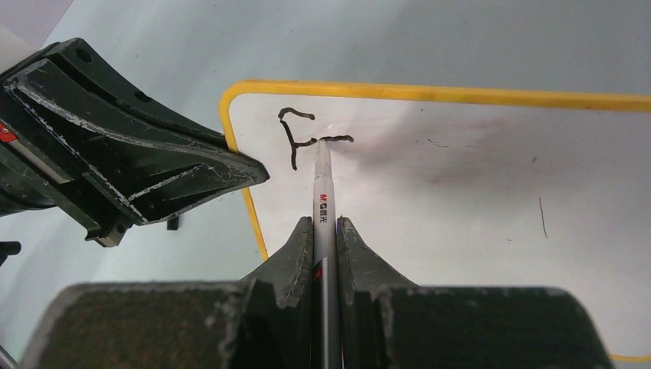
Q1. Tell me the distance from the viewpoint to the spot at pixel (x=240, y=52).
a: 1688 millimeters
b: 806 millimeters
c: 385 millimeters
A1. c

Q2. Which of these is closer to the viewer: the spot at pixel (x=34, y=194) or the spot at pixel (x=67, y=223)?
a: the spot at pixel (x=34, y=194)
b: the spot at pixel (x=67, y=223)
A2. a

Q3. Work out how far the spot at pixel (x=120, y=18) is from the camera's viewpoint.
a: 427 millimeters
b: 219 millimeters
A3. a

